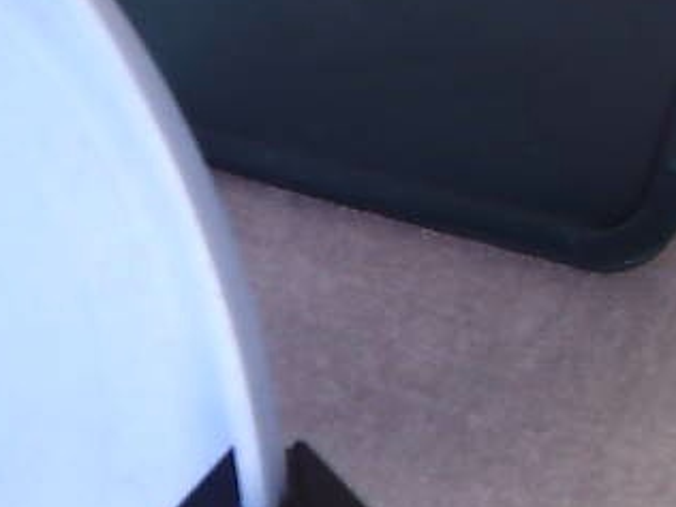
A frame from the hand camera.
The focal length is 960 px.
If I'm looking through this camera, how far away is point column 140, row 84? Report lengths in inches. Maybe 3.7 inches.
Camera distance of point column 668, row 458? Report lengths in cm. Its depth is about 30.4 centimeters.
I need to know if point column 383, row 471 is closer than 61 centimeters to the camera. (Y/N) Y
